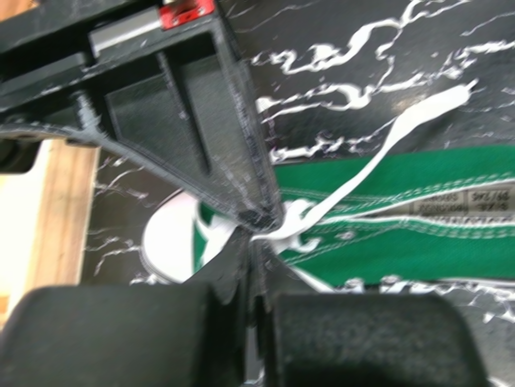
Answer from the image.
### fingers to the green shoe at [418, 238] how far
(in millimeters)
Around 73mm

